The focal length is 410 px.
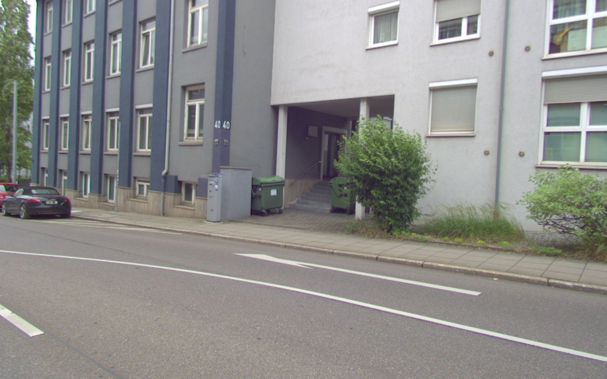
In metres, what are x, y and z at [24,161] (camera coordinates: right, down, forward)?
(-24.48, -2.36, 34.79)

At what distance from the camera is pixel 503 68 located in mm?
11397

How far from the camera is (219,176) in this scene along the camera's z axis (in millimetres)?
14187

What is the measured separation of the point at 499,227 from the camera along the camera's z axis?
10.0 metres

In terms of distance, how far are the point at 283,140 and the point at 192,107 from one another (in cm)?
460

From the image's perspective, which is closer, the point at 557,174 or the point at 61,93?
the point at 557,174

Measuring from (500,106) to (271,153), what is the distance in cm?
880

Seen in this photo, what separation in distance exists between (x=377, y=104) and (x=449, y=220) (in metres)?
6.94

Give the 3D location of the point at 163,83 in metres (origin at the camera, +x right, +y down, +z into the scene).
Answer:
(-6.00, -4.40, 17.07)

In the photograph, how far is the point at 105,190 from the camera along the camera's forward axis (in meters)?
20.9

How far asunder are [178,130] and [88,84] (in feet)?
29.5

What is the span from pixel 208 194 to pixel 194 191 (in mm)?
1509

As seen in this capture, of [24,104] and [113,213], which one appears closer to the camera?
[113,213]

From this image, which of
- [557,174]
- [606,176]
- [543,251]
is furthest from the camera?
[606,176]

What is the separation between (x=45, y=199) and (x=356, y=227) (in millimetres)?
13090

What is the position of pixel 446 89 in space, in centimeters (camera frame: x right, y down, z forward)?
(432, -294, 1255)

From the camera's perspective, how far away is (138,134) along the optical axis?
62.1 ft

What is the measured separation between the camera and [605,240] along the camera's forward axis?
823cm

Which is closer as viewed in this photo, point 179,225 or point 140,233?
point 140,233

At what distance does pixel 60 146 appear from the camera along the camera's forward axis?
24426 millimetres

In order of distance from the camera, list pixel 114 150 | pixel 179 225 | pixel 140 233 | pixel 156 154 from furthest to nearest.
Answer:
pixel 114 150
pixel 156 154
pixel 179 225
pixel 140 233

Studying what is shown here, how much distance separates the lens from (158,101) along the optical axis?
17269 mm

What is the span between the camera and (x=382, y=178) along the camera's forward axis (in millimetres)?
10575
